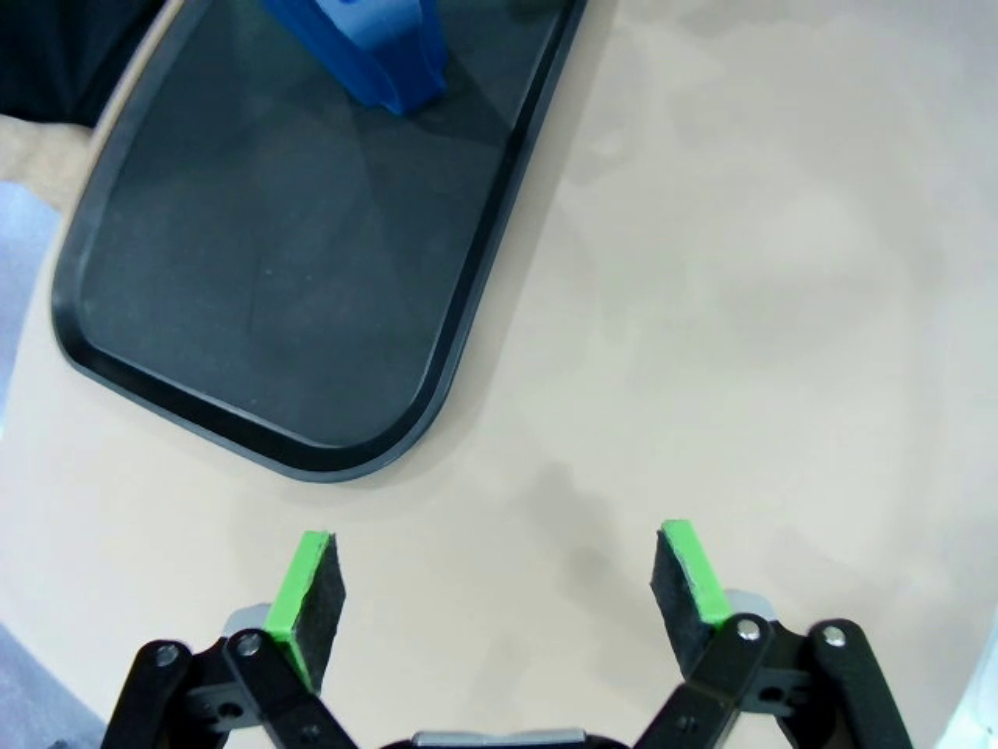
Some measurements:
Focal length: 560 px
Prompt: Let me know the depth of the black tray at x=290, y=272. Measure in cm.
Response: 25.0 centimeters.

